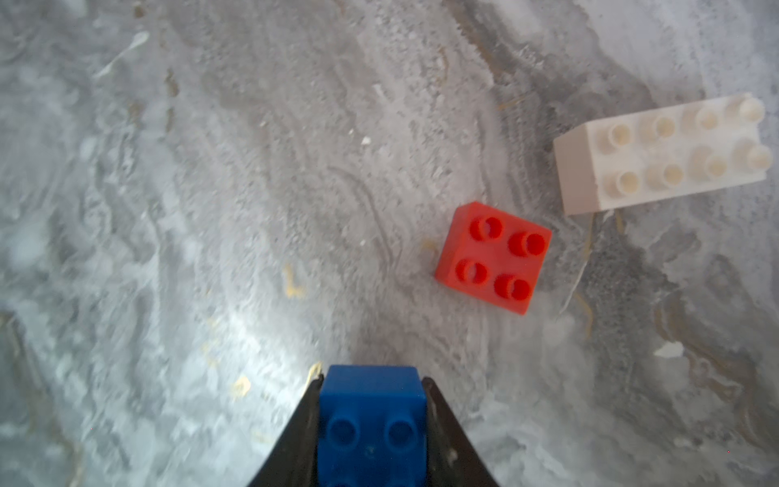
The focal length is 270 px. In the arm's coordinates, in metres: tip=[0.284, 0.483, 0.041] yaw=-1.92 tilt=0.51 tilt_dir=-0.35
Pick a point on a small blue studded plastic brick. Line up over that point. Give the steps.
Small blue studded plastic brick: pixel (371, 426)
Spot straight below the gripper: (375, 395)
Error right in the image: about -0.001 m
Error up in the image: about 0.001 m
Image right, in the arm's axes = (cos(yaw), sin(yaw)) = (cos(-1.92), sin(-1.92)) = (-0.342, -0.940)
Image up, in the arm's axes = (-sin(yaw), cos(yaw)) = (0.940, -0.342)
Move = error right * image right + error up * image up = -0.001 * (-0.342, -0.940) + 0.001 * (0.940, -0.342) = (0.001, 0.001) m
Goal = tip + move = (0.284, 0.483) + (0.001, 0.001) = (0.285, 0.484) m
Distance to move = sqrt(0.001^2 + 0.001^2) = 0.001 m
Lined up before the move (within 0.02 m)? 0.001 < 0.02, so yes
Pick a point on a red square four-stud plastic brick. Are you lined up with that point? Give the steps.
Red square four-stud plastic brick: pixel (492, 256)
Spot straight below the gripper: (375, 395)
Error right in the image: about 0.043 m
Error up in the image: about 0.045 m
Image right, in the arm's axes = (cos(yaw), sin(yaw)) = (cos(-1.92), sin(-1.92)) = (-0.342, -0.940)
Image up, in the arm's axes = (-sin(yaw), cos(yaw)) = (0.940, -0.342)
Move = error right * image right + error up * image up = 0.043 * (-0.342, -0.940) + 0.045 * (0.940, -0.342) = (0.028, -0.056) m
Goal = tip + move = (0.284, 0.483) + (0.028, -0.056) = (0.312, 0.427) m
Distance to move = sqrt(0.028^2 + (-0.056)^2) = 0.063 m
Lined up (within 0.02 m)? 0.063 >= 0.02, so no
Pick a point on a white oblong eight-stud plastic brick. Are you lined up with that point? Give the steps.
White oblong eight-stud plastic brick: pixel (662, 151)
Spot straight below the gripper: (375, 395)
Error right in the image: about 0.102 m
Error up in the image: about 0.081 m
Image right, in the arm's axes = (cos(yaw), sin(yaw)) = (cos(-1.92), sin(-1.92)) = (-0.342, -0.940)
Image up, in the arm's axes = (-sin(yaw), cos(yaw)) = (0.940, -0.342)
Move = error right * image right + error up * image up = 0.102 * (-0.342, -0.940) + 0.081 * (0.940, -0.342) = (0.041, -0.124) m
Goal = tip + move = (0.284, 0.483) + (0.041, -0.124) = (0.325, 0.359) m
Distance to move = sqrt(0.041^2 + (-0.124)^2) = 0.131 m
Lined up (within 0.02 m)? 0.131 >= 0.02, so no
